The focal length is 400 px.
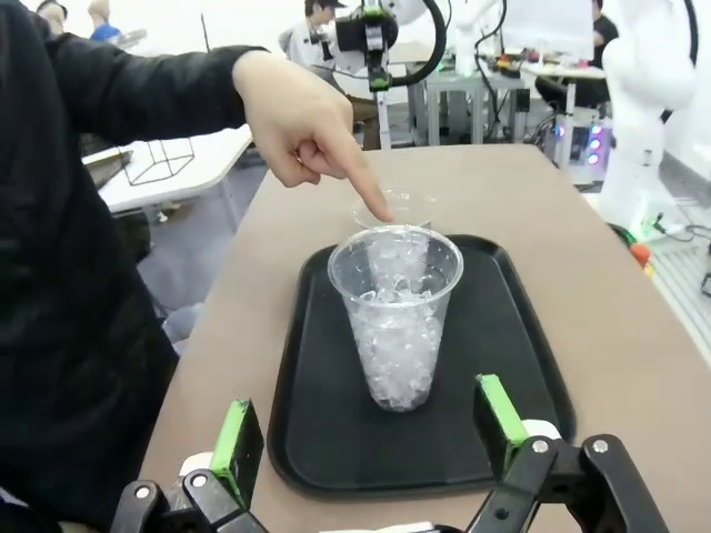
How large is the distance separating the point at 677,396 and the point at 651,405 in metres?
0.039

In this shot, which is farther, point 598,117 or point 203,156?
point 598,117

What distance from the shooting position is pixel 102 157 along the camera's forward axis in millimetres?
1170

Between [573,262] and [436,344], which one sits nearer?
[436,344]

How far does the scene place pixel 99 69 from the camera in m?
0.327

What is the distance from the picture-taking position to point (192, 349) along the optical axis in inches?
16.93

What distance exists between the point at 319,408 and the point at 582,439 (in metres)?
0.245

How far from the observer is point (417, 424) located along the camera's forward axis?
13.32 inches

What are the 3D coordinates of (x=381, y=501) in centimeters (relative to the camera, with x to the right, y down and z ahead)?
(1.4, 17.0, 28.7)

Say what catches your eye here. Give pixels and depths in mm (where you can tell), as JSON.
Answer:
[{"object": "taller iced cup", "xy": [394, 312], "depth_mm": 249}, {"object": "shorter iced cup", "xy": [400, 204]}]

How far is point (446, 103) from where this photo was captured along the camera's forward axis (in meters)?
2.324

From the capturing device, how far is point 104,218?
407mm

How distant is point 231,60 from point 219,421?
1.091 feet

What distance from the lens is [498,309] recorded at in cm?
43.9

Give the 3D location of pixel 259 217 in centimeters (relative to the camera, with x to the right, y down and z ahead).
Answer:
(-17.8, -11.9, 65.8)

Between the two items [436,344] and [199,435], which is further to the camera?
[199,435]

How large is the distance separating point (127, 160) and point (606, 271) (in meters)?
1.241

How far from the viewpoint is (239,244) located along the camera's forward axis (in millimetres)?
593
